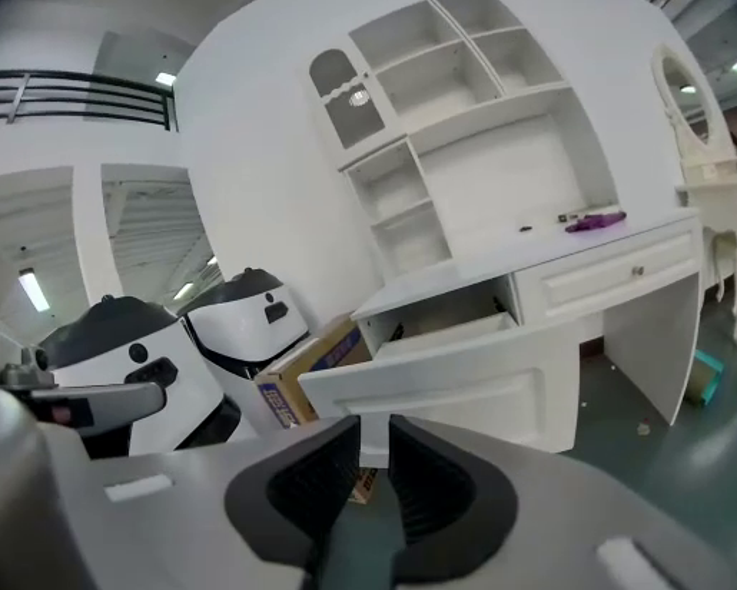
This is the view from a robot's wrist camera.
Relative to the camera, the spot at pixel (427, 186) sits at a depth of 0.723 meters.
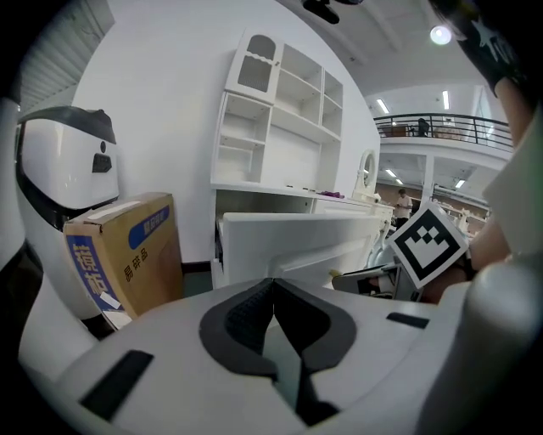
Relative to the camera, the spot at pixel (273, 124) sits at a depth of 0.875 meters.
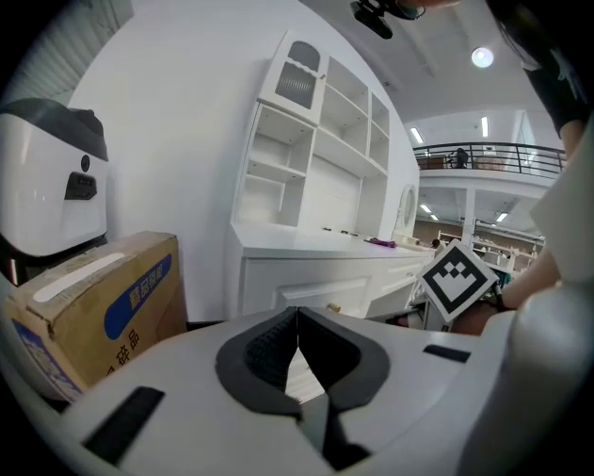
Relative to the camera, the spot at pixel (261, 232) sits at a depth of 0.348 meters.
